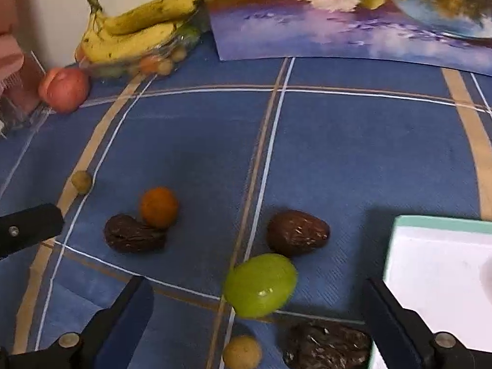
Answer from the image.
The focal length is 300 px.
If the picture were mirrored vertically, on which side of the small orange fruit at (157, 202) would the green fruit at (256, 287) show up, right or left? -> right
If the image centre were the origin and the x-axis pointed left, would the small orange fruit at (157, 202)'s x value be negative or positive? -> positive
